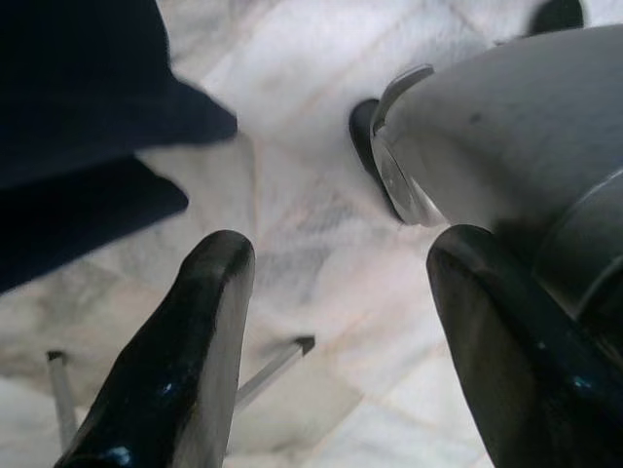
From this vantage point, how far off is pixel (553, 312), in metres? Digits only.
0.065
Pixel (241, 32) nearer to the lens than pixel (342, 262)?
yes
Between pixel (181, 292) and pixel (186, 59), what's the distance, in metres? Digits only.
0.552
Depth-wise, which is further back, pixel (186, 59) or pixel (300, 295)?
pixel (300, 295)
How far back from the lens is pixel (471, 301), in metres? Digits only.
0.078
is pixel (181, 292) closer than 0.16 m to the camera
yes
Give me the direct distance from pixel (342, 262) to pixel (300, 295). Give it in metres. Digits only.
0.090
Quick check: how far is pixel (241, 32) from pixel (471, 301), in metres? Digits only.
0.545
